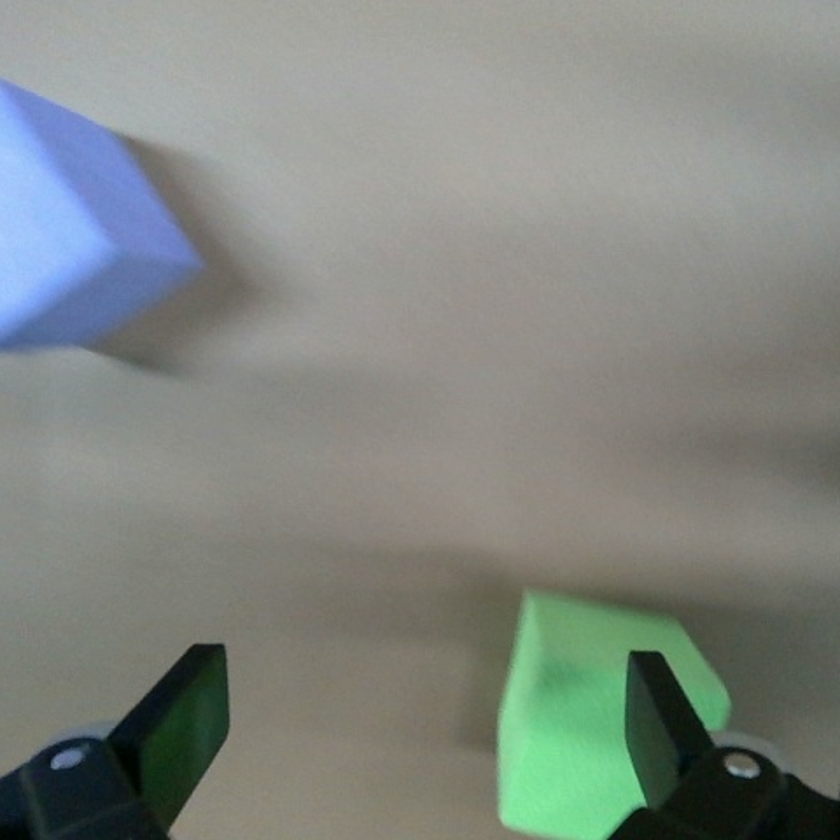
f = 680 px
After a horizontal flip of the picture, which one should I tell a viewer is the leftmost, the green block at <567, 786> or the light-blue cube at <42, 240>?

the green block

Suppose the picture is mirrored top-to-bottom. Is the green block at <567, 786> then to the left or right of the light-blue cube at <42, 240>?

right

